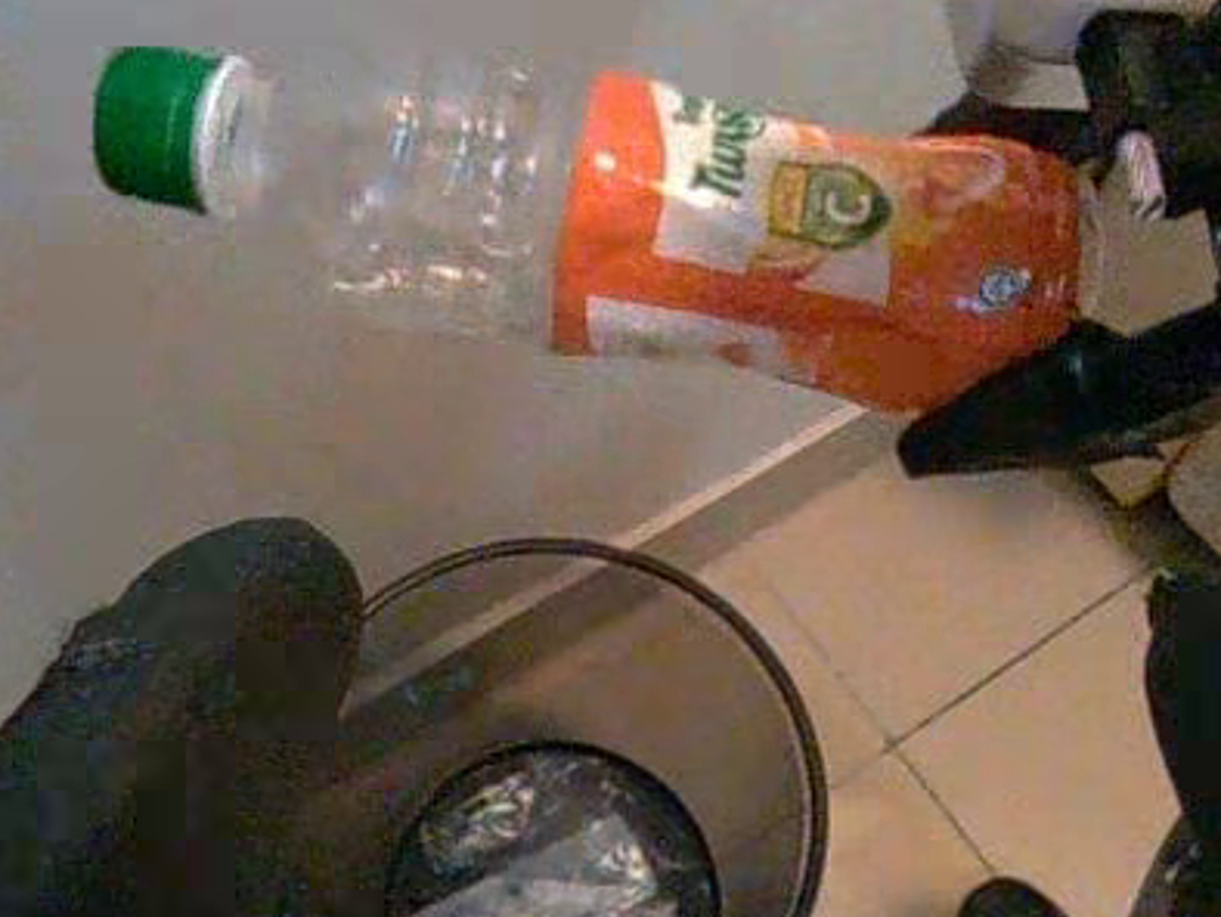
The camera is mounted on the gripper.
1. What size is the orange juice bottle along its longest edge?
Approximately 0.178 metres
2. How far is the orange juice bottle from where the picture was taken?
Approximately 0.221 metres
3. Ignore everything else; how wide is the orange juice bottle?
Approximately 0.051 metres
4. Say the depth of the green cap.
Approximately 0.223 metres
